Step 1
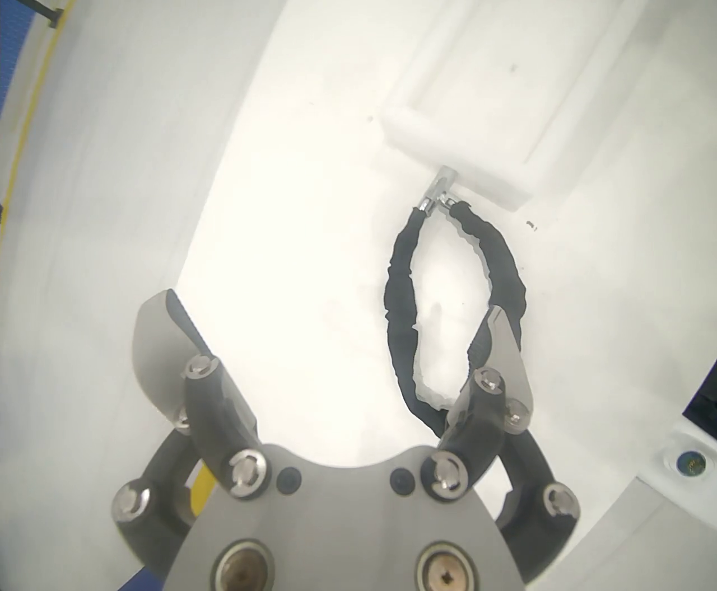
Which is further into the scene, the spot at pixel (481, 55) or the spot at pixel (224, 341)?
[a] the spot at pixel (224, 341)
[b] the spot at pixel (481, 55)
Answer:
a
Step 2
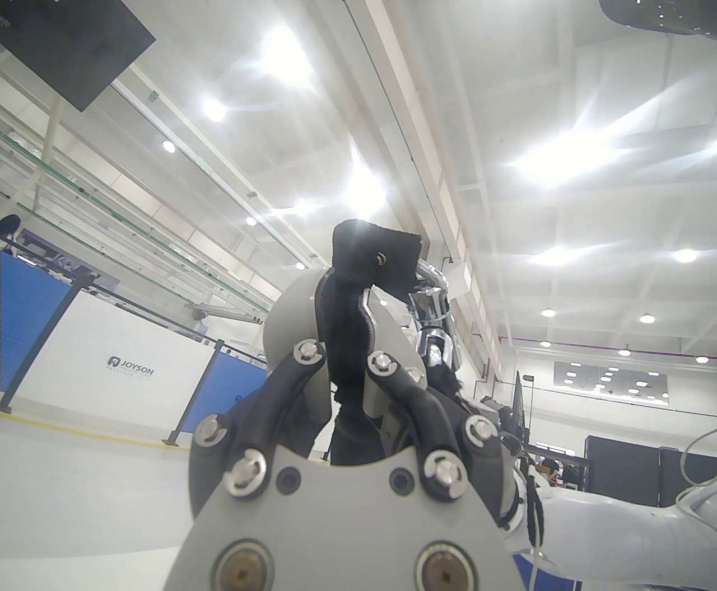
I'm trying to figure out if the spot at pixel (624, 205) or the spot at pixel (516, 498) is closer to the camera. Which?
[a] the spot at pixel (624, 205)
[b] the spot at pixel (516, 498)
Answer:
b
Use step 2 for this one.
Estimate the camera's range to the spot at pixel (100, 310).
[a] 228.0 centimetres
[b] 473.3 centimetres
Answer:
a
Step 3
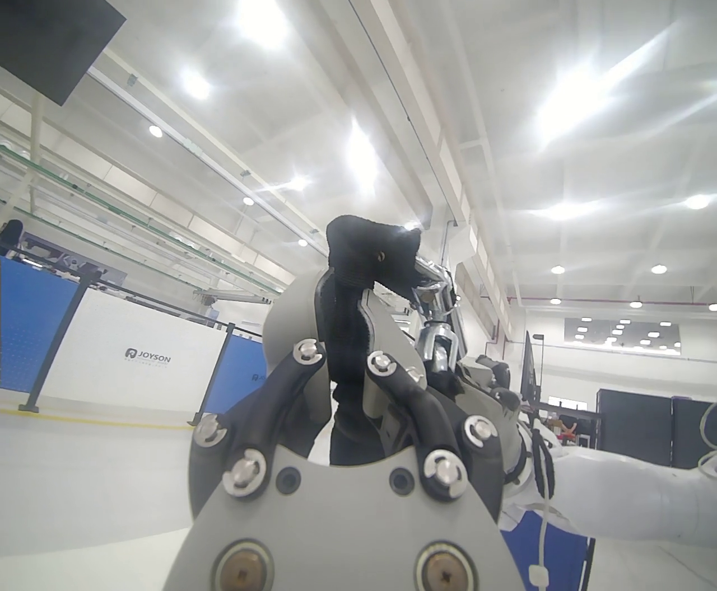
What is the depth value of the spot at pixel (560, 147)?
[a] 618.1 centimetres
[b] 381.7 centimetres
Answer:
b
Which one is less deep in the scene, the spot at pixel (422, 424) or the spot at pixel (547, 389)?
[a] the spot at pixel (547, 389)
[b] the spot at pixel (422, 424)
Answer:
b
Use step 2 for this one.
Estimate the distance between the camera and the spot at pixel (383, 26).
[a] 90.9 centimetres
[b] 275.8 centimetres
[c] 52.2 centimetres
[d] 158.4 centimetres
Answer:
b
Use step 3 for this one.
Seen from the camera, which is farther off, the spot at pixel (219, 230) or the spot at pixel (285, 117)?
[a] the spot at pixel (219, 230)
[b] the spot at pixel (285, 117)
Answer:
a
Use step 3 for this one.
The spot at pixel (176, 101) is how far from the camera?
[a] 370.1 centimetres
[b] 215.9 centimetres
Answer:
a
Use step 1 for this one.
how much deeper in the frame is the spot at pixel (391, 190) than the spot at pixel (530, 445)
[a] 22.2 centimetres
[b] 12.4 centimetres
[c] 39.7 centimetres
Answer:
a
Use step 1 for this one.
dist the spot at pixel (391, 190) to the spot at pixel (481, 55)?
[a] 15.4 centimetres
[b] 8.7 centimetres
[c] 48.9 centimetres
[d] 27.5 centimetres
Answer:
a
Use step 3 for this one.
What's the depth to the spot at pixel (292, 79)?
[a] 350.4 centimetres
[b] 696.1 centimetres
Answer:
a
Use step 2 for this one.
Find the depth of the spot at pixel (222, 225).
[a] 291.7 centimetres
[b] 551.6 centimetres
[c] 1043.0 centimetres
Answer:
b
